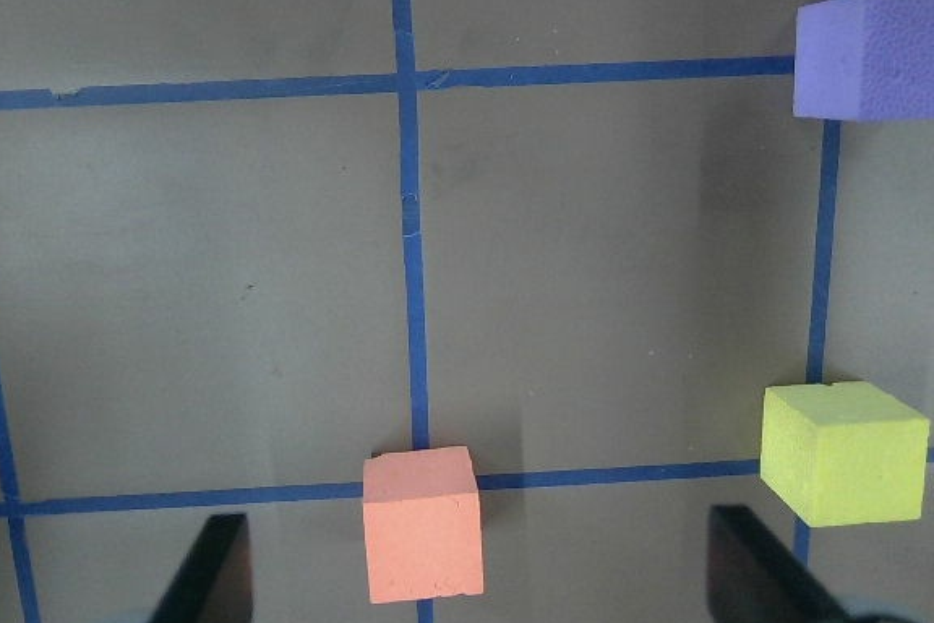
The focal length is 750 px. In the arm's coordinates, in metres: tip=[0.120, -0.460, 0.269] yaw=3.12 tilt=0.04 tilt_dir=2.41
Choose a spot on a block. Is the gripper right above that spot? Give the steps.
Block: pixel (842, 445)
Going straight down, the gripper lands at: (425, 290)
Offset right in the picture ≈ 0.216 m
Offset up in the picture ≈ -0.078 m
Picture right, in the arm's axes = (cos(yaw), sin(yaw)) = (cos(3.12), sin(3.12)) = (-1.000, 0.022)
Picture up, in the arm's axes = (-sin(yaw), cos(yaw)) = (-0.022, -1.000)
Move = offset right × picture right + offset up × picture up = 0.216 × (-1.000, 0.022) + (-0.078) × (-0.022, -1.000) = (-0.214, 0.083) m
New position = tip + move = (0.120, -0.460) + (-0.214, 0.083) = (-0.094, -0.377) m
Length of the move = √((-0.214)² + 0.083²) = 0.230 m
Lined up (within 0.02 m)? 0.230 ≥ 0.02, so no
